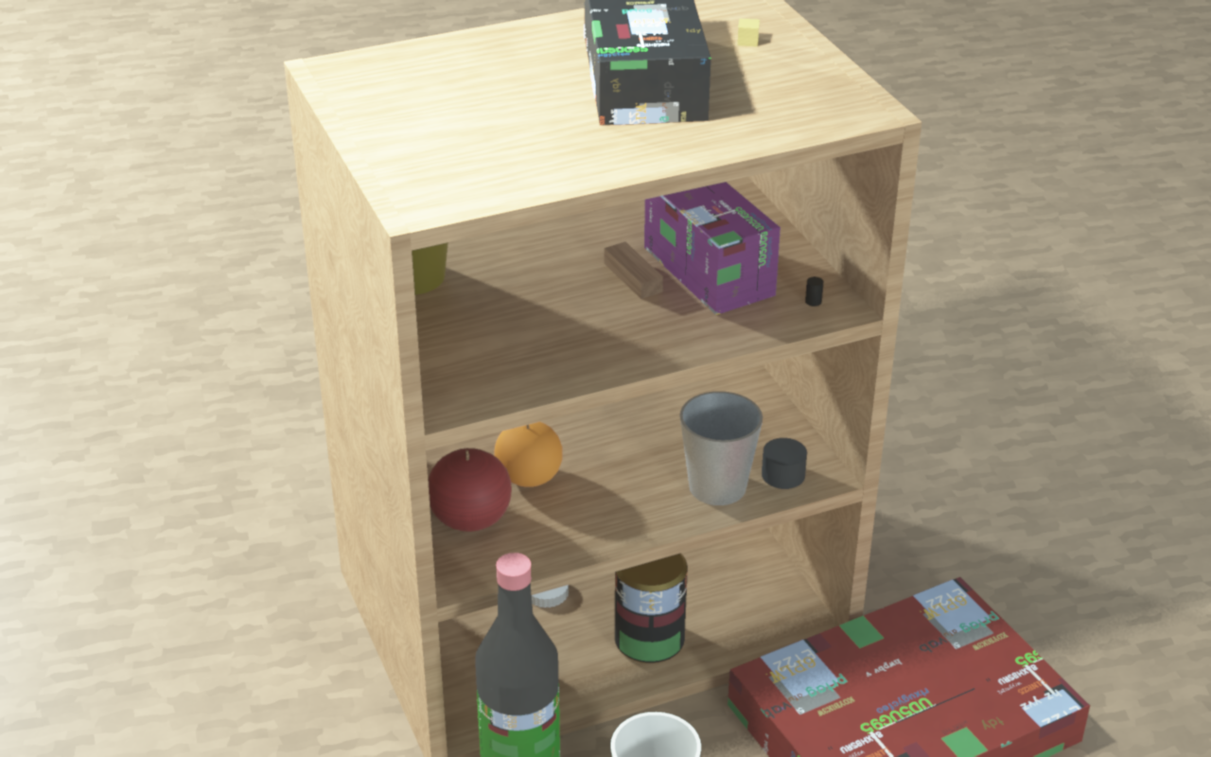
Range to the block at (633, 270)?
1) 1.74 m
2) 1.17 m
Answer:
1) 1.74 m
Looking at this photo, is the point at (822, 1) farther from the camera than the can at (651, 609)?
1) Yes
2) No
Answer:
1) Yes
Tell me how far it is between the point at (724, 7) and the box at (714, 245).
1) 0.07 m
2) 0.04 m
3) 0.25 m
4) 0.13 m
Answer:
3) 0.25 m
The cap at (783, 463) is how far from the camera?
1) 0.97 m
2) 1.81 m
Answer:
2) 1.81 m
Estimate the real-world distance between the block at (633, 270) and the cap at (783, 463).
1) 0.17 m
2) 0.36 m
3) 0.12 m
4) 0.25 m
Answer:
4) 0.25 m
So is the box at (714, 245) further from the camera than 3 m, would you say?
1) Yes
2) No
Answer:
2) No
